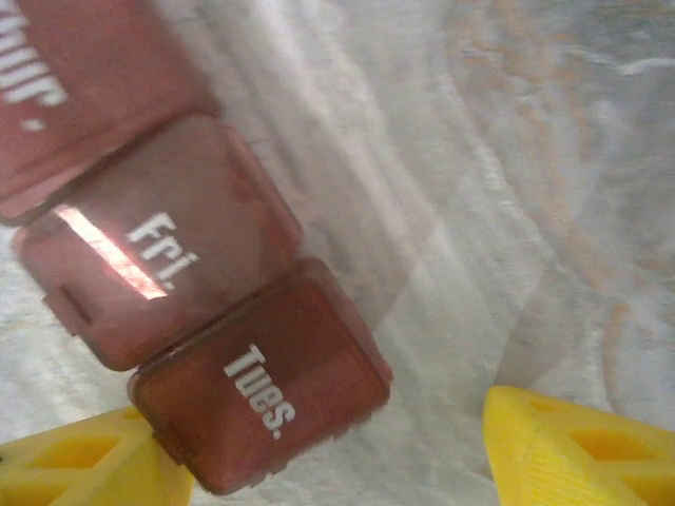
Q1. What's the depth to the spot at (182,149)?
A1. 6.1cm.

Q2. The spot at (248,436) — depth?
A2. 7.0cm.

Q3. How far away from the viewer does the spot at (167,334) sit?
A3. 6.5cm.

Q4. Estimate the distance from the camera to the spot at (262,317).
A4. 6.6cm.

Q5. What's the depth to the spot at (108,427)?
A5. 7.3cm.

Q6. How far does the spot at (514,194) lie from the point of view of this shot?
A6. 8.6cm.

